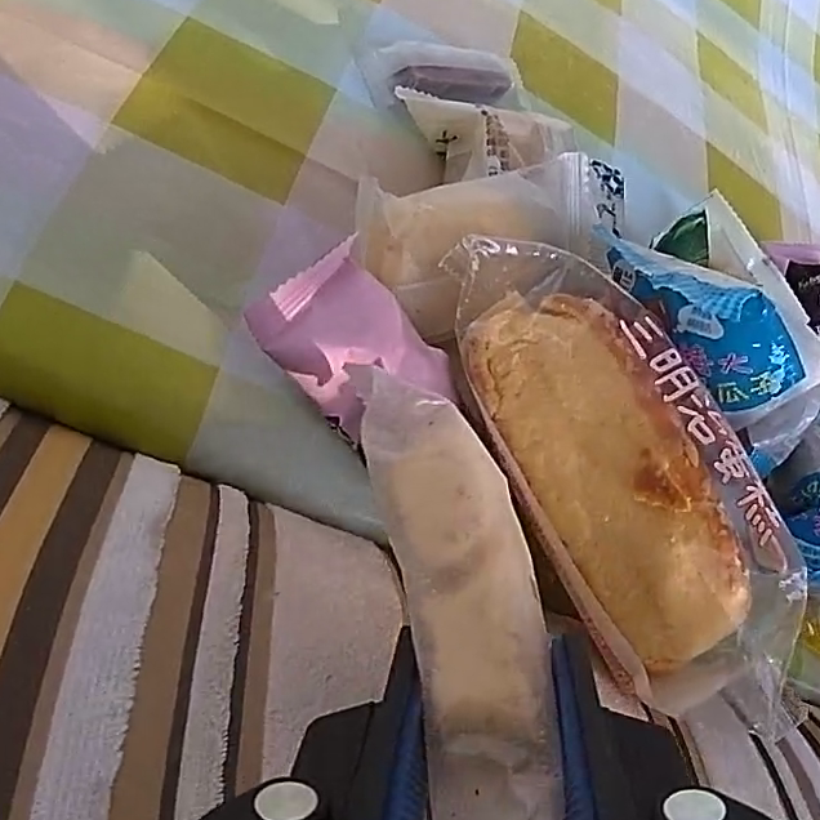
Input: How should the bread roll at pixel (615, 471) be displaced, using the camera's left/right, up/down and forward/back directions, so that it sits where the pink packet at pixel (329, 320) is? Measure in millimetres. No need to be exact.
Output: 64 millimeters left, 33 millimeters up, 7 millimeters back
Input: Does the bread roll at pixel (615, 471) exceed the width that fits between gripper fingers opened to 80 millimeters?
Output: No
